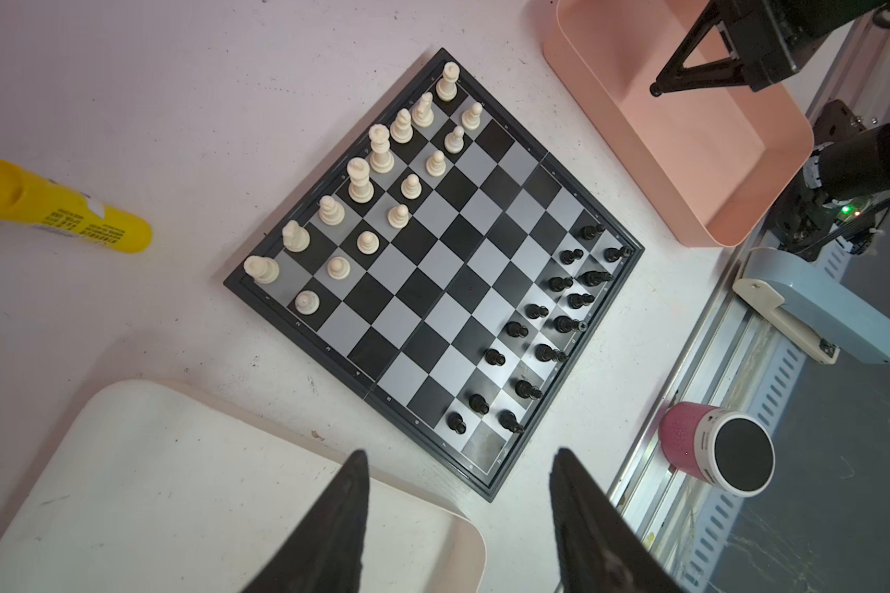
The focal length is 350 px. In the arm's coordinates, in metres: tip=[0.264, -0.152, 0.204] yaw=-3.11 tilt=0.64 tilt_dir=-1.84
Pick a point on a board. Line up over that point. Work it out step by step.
Board: pixel (443, 291)
Spot straight below the gripper: (403, 382)
Offset right in the image ~ 0.030 m
Offset up in the image ~ 0.064 m
Image right, in the arm's axes = (cos(yaw), sin(yaw)) = (cos(-3.11), sin(-3.11)) = (-1.000, -0.032)
Image up, in the arm's axes = (-sin(yaw), cos(yaw)) = (0.032, -1.000)
Move = offset right * image right + offset up * image up = 0.030 * (-1.000, -0.032) + 0.064 * (0.032, -1.000) = (-0.028, -0.065) m
New position = tip + move = (0.264, -0.152) + (-0.028, -0.065) = (0.236, -0.217) m
Length of the move = sqrt((-0.028)**2 + (-0.065)**2) = 0.071 m
Lined up before the move (within 0.02 m)? 0.071 >= 0.02, so no
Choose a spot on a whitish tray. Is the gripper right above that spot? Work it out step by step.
Whitish tray: pixel (171, 482)
Spot straight below the gripper: (403, 382)
Offset right in the image ~ -0.156 m
Offset up in the image ~ -0.059 m
Image right, in the arm's axes = (cos(yaw), sin(yaw)) = (cos(-3.11), sin(-3.11)) = (-1.000, -0.032)
Image up, in the arm's axes = (-sin(yaw), cos(yaw)) = (0.032, -1.000)
Move = offset right * image right + offset up * image up = -0.156 * (-1.000, -0.032) + (-0.059) * (0.032, -1.000) = (0.154, 0.064) m
New position = tip + move = (0.264, -0.152) + (0.154, 0.064) = (0.418, -0.088) m
Length of the move = sqrt(0.154**2 + 0.064**2) = 0.167 m
Lined up (within 0.02 m)? 0.167 >= 0.02, so no
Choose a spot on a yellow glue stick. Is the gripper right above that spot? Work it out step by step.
Yellow glue stick: pixel (51, 208)
Spot straight below the gripper: (403, 382)
Offset right in the image ~ -0.181 m
Offset up in the image ~ 0.095 m
Image right, in the arm's axes = (cos(yaw), sin(yaw)) = (cos(-3.11), sin(-3.11)) = (-1.000, -0.032)
Image up, in the arm's axes = (-sin(yaw), cos(yaw)) = (0.032, -1.000)
Move = offset right * image right + offset up * image up = -0.181 * (-1.000, -0.032) + 0.095 * (0.032, -1.000) = (0.184, -0.089) m
New position = tip + move = (0.264, -0.152) + (0.184, -0.089) = (0.448, -0.241) m
Length of the move = sqrt(0.184**2 + (-0.089)**2) = 0.204 m
Lined up (within 0.02 m)? 0.204 >= 0.02, so no
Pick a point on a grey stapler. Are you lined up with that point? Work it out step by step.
Grey stapler: pixel (821, 315)
Spot straight below the gripper: (403, 382)
Offset right in the image ~ 0.388 m
Offset up in the image ~ 0.046 m
Image right, in the arm's axes = (cos(yaw), sin(yaw)) = (cos(-3.11), sin(-3.11)) = (-1.000, -0.032)
Image up, in the arm's axes = (-sin(yaw), cos(yaw)) = (0.032, -1.000)
Move = offset right * image right + offset up * image up = 0.388 * (-1.000, -0.032) + 0.046 * (0.032, -1.000) = (-0.387, -0.058) m
New position = tip + move = (0.264, -0.152) + (-0.387, -0.058) = (-0.123, -0.210) m
Length of the move = sqrt((-0.387)**2 + (-0.058)**2) = 0.391 m
Lined up (within 0.02 m)? 0.391 >= 0.02, so no
